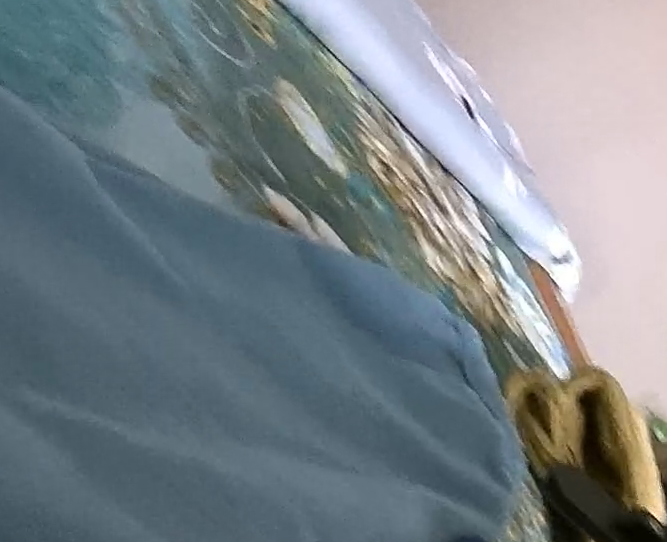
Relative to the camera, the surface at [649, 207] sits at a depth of 2.13 meters.
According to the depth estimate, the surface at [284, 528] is 0.19 meters from the camera.
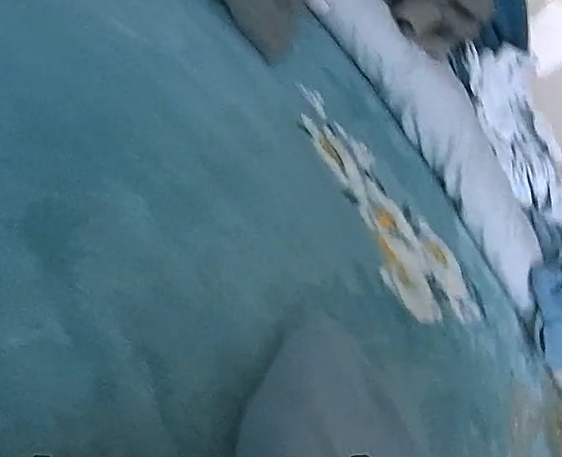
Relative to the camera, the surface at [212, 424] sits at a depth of 0.20 meters.
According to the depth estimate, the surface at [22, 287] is 0.17 meters from the camera.
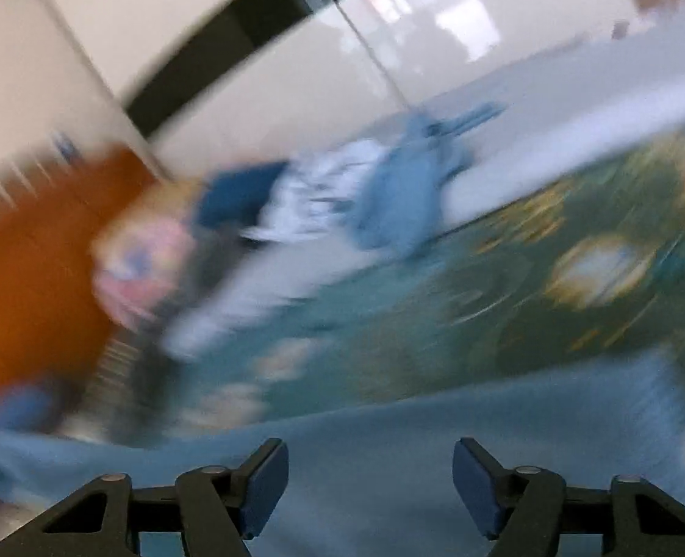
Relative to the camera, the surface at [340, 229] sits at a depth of 0.56 meters.
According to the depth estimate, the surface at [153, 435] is 0.52 meters from the camera.
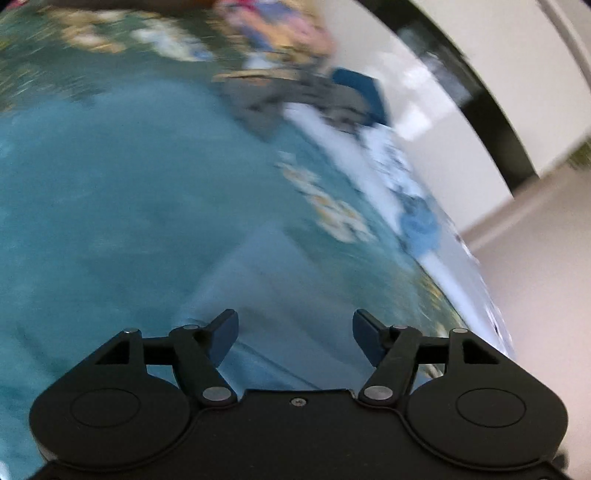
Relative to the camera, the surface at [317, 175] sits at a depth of 0.49 meters.
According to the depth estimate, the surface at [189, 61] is 0.40 meters from the camera.
